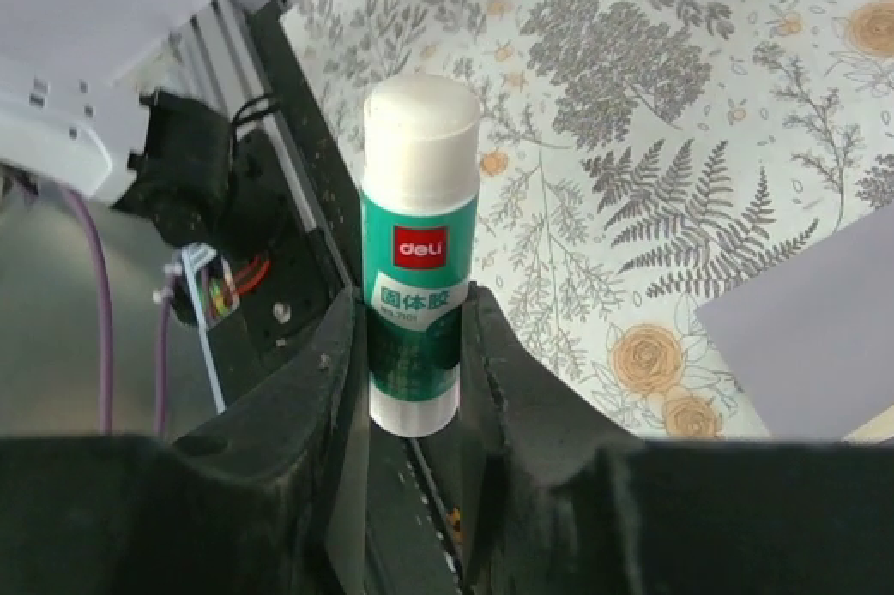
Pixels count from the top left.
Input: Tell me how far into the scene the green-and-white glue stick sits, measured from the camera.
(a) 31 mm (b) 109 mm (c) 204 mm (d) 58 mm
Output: b
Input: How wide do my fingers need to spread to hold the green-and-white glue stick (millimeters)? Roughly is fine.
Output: 18 mm
